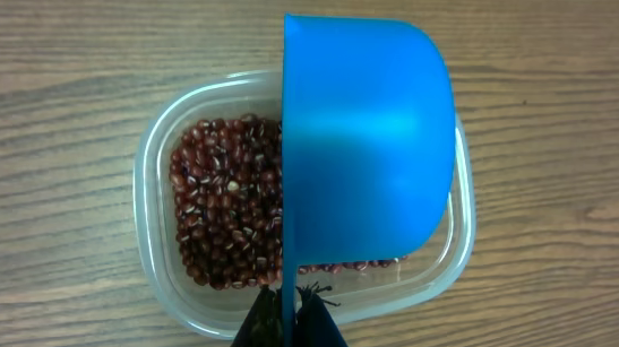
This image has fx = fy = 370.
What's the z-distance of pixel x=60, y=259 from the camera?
20.0 centimetres
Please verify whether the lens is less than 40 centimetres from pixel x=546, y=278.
yes
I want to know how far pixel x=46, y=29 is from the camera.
20.4 centimetres
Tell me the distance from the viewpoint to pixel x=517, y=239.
28.1 centimetres
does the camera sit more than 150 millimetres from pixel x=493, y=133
yes
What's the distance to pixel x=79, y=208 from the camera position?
20.4 centimetres
